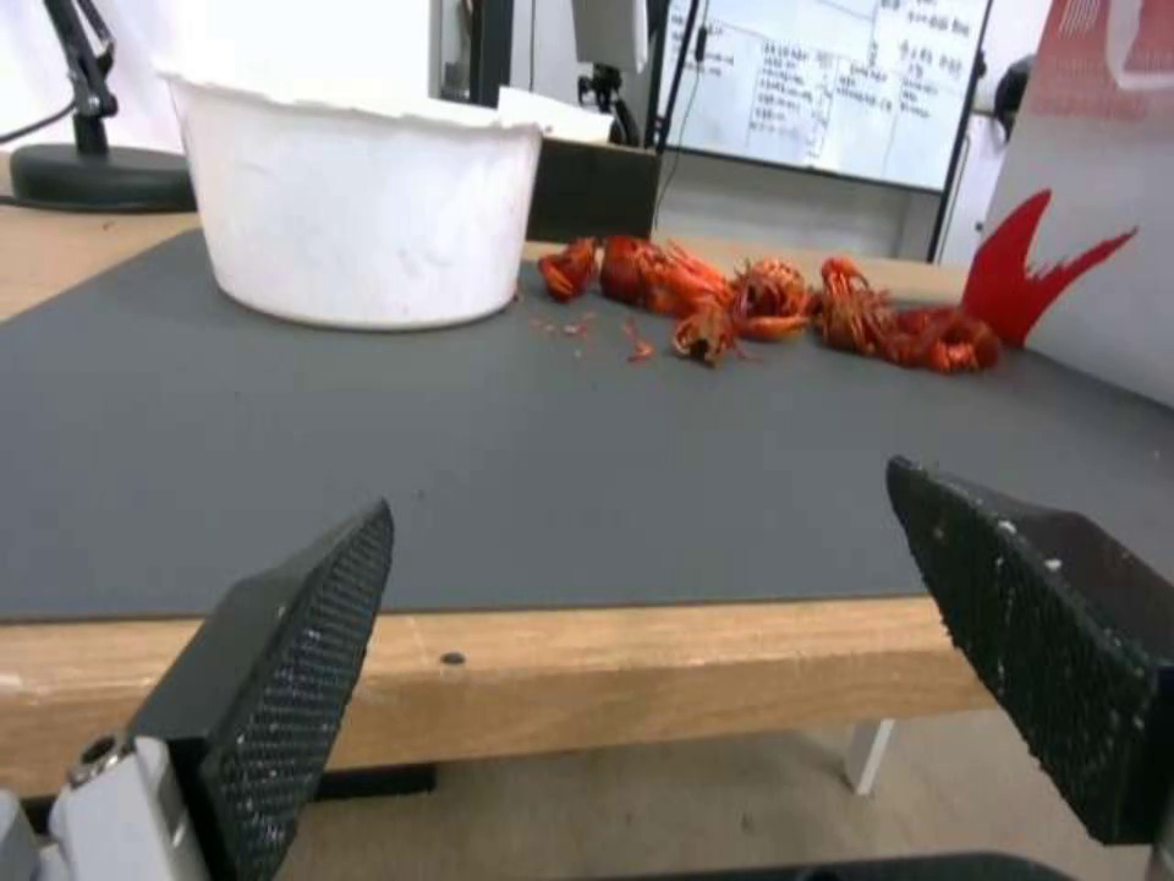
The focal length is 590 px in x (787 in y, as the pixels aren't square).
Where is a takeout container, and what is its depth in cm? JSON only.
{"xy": [361, 209], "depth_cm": 29.7}
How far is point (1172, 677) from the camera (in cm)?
6.4
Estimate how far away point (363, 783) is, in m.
1.013
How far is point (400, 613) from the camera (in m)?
0.162
